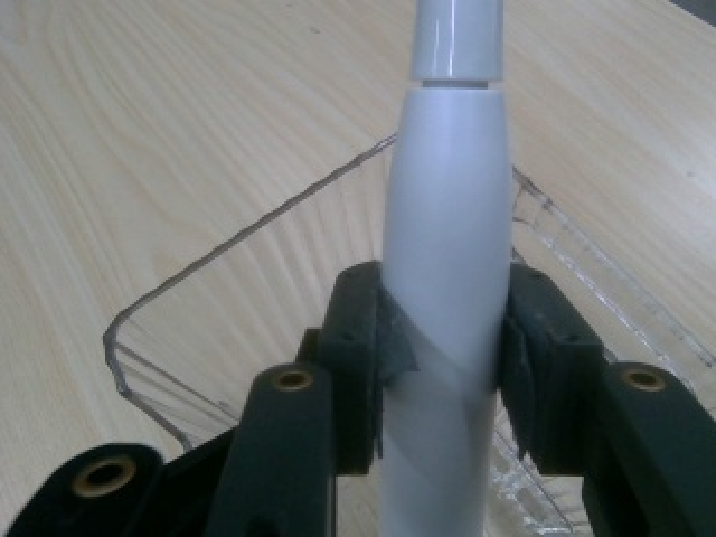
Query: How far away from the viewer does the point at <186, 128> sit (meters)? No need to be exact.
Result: The depth is 0.27 meters.
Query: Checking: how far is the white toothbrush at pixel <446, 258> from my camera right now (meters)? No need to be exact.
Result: It's about 0.08 meters away.
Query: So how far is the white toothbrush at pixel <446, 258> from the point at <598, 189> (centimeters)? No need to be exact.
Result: I'd say 19 centimeters.
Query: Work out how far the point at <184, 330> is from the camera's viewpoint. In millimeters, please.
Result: The point at <184, 330> sits about 216 millimeters away.
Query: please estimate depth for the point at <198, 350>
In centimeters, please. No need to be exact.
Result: 21 centimeters.
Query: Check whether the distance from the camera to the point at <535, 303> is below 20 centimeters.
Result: yes
